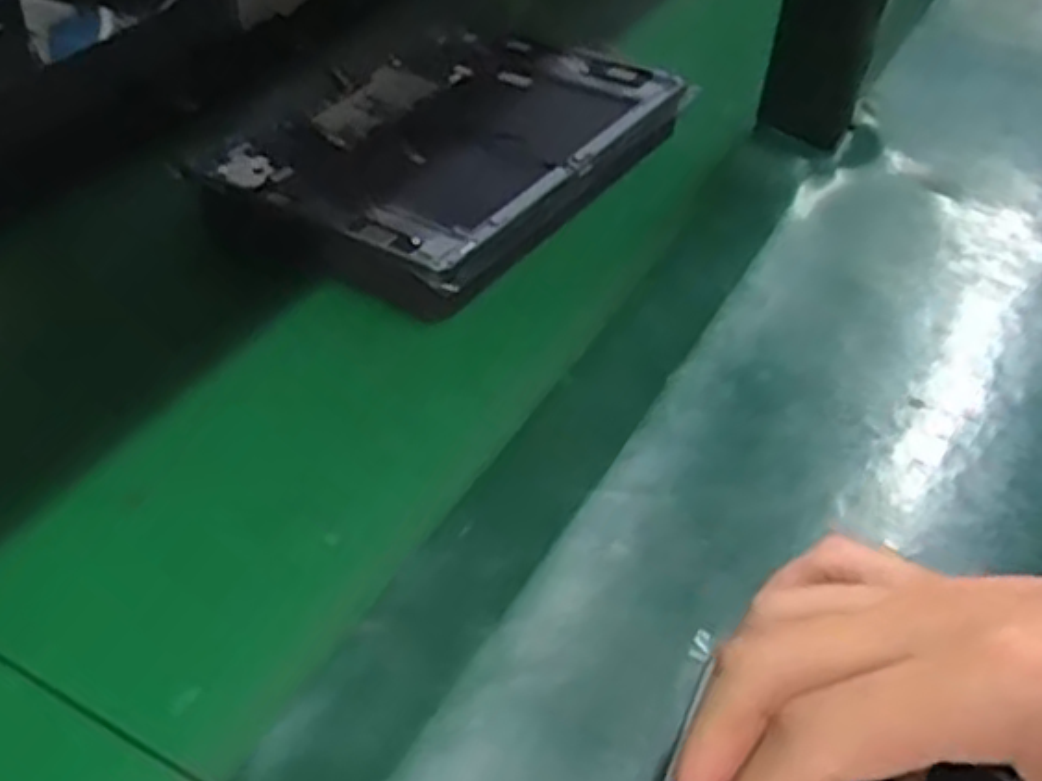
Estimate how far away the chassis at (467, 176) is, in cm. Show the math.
Opposite edges: (188, 173), (689, 89)
True size: about 28.1 cm
Size in pixels = sqrt((689 - 188)^2 + (173 - 89)^2) = 508 px
Focal length: about 1090 px
Depth = focal length * true size / size in pixels = 1090 * 28.1 / 508 = 60.3 cm
